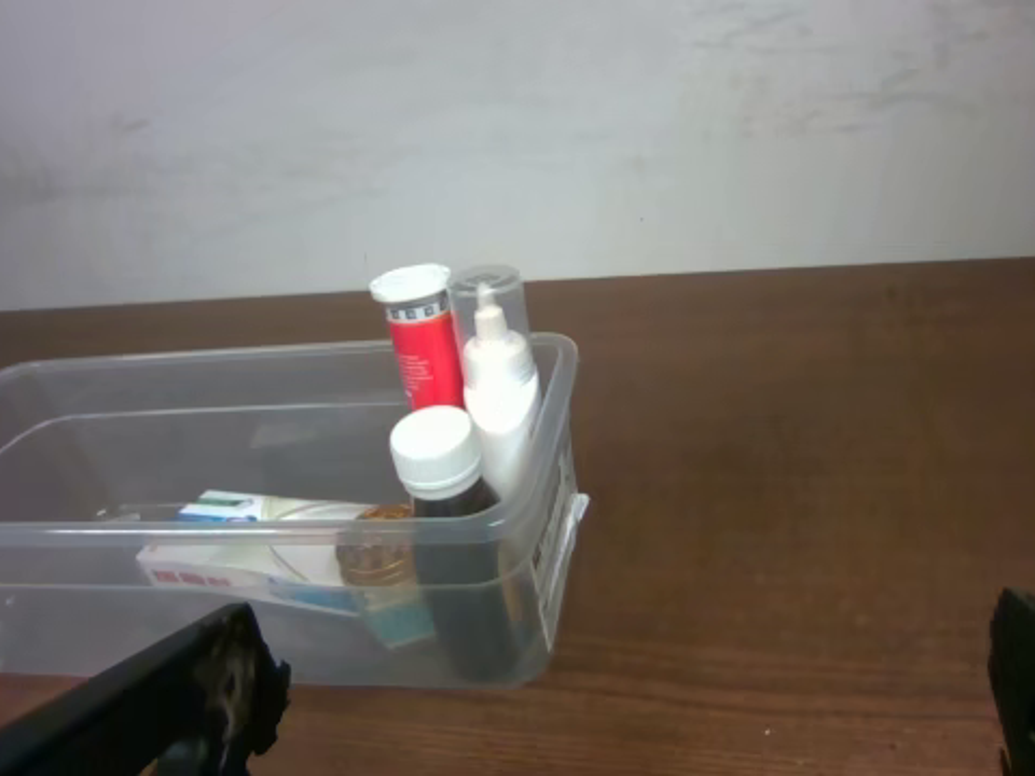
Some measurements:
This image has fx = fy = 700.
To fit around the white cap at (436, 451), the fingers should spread 3.2 centimeters.
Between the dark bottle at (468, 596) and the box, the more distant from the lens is the box.
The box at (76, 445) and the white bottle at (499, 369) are 28.9 centimeters apart.
